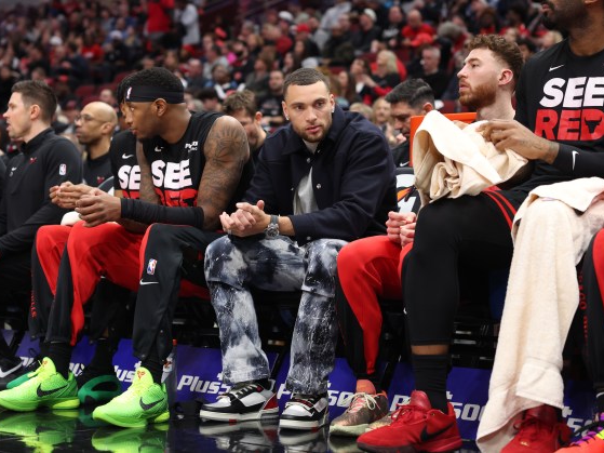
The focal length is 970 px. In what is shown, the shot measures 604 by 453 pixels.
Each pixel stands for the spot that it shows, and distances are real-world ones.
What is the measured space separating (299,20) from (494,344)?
1219 centimetres

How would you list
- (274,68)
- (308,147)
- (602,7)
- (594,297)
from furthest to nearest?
(274,68)
(308,147)
(602,7)
(594,297)

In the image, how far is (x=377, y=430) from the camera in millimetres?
3333

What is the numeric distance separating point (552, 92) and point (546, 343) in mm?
1142

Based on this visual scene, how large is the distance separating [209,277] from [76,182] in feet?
5.80

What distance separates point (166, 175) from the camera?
495cm

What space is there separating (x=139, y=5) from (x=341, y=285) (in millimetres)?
16079

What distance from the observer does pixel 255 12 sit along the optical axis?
1783 cm

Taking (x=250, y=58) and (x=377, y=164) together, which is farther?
(x=250, y=58)

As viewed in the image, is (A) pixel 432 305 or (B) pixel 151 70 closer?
(A) pixel 432 305

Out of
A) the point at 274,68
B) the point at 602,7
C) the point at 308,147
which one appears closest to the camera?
the point at 602,7

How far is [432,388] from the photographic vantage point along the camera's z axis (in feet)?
11.1

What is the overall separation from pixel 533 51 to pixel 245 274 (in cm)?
641

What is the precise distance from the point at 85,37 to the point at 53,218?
13.4m

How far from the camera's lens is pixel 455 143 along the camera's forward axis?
348 cm

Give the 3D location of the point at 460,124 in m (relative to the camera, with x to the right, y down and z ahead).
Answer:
(0.62, -0.39, 3.77)

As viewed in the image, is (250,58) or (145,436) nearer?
(145,436)

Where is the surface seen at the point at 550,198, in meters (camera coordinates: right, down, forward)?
(0.83, -0.09, 3.26)

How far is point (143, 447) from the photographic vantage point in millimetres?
3689

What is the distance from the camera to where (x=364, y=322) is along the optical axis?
12.9 feet

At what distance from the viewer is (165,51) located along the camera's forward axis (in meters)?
16.7

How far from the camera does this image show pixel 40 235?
5.04 metres

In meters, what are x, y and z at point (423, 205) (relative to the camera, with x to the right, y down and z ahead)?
(0.45, -0.08, 3.63)
